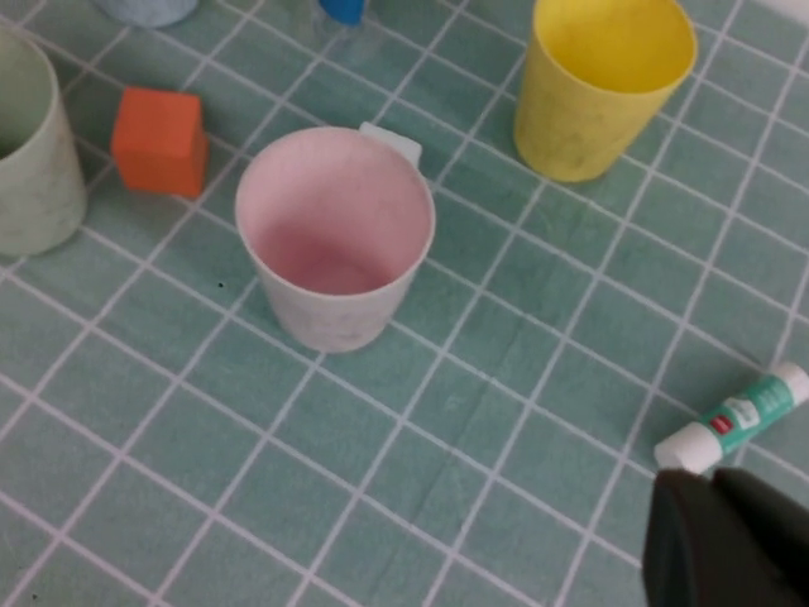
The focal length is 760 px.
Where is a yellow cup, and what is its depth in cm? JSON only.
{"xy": [608, 60], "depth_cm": 42.5}
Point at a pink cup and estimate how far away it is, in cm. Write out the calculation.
Position in the image: (335, 211)
Endpoints: (300, 131), (384, 326)
Apparent span = √((384 − 300)² + (326 − 131)²) = 212 px
Real span ≈ 9.3 cm
Distance from the camera = focal length × real span ÷ apparent span = 760 × 9.3 ÷ 212 = 33.3 cm
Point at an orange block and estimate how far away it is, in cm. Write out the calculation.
Position in the image: (158, 138)
Endpoints: (154, 191), (167, 91)
Apparent span = √((167 − 154)² + (191 − 91)²) = 101 px
Real span ≈ 5.1 cm
Distance from the camera = focal length × real span ÷ apparent span = 760 × 5.1 ÷ 101 = 38.4 cm
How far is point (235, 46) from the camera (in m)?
0.44
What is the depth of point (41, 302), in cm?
37.0
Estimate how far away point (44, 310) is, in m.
0.37
